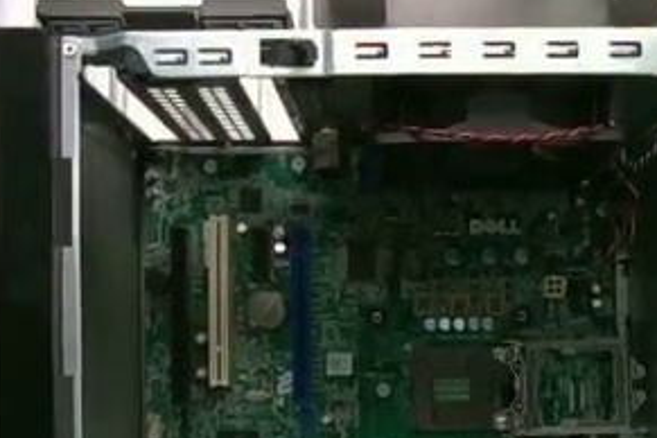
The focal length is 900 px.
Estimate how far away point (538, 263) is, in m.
0.465
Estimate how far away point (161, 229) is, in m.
0.459
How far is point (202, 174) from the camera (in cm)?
46.0
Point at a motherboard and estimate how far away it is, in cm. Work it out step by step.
Position in the image: (375, 344)
Edge pixels: (144, 386), (634, 381)
Apparent span = sqrt((634 - 144)^2 + (386 - 381)^2) = 490 px
True span: about 24.8 cm
Depth = focal length * true span / apparent span = 900 * 24.8 / 490 = 45.6 cm
